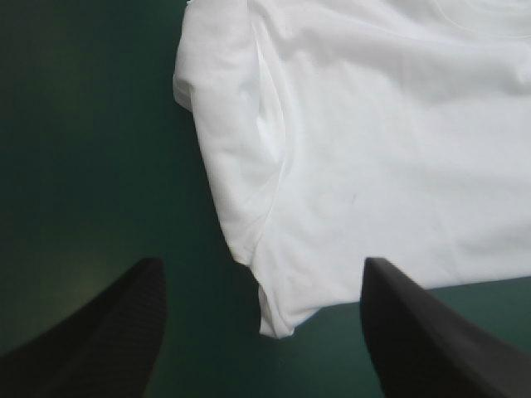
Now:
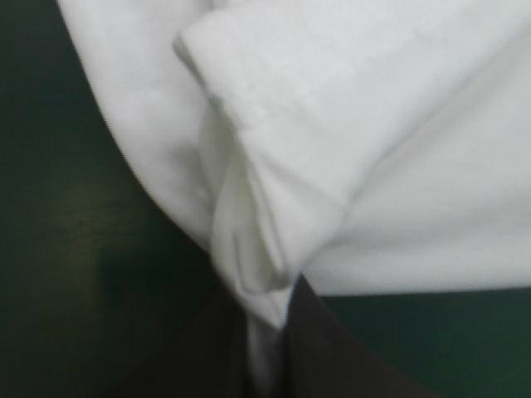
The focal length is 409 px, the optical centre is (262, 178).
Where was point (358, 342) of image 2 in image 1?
on the gripper
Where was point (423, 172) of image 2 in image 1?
[374, 238]
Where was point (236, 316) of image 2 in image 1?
on the gripper
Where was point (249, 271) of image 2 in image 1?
moved
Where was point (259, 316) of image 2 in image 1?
moved
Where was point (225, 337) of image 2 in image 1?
on the gripper
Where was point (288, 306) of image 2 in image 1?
on the gripper
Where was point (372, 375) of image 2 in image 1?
on the gripper
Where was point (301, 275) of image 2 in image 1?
on the gripper
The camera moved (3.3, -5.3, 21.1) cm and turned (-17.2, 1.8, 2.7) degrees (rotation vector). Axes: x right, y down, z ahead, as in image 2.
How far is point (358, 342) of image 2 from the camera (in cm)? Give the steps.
Match in image 1: it moves with the camera, so can't triangulate
Depth ≈ 7.5 cm
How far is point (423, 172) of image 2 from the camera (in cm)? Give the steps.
Match in image 1: (374, 238)
Lens distortion: small
With the camera's turn undone = (374, 238) rotated by (17.2, -1.8, -2.7) degrees = (360, 109)
Disparity in x = 360 - 423 = -63 px
Pixels from centre = 360 - 262 = 98 px
Depth = (focal length * move right - pixels from centre * move ahead) / disparity = (409 * 3.3 - 98 * 21.1) / (-63) = (1349.7 - 2067.8) / (-63) = -718.1 / (-63) = 11.4 cm
